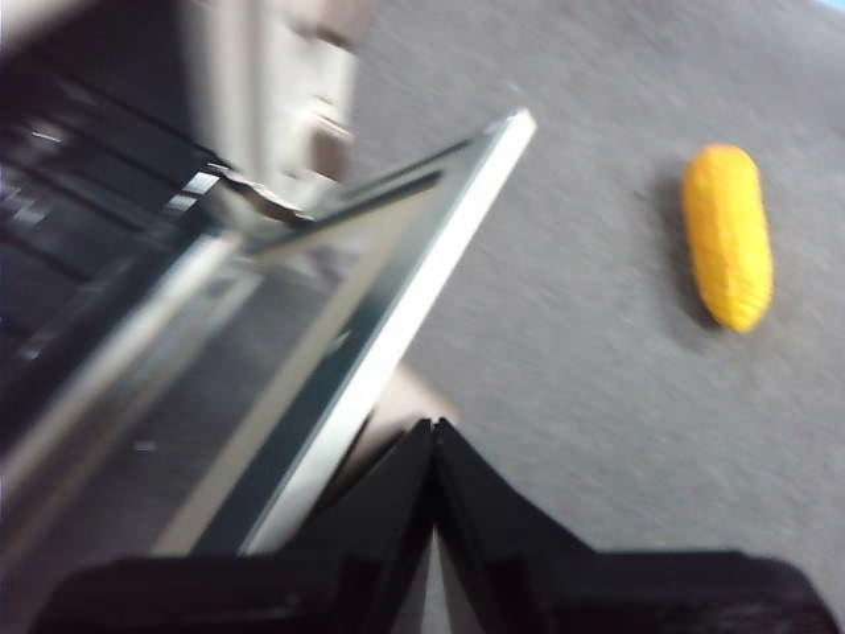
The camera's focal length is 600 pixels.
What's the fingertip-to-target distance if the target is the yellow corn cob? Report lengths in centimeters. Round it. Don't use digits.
thirty centimetres

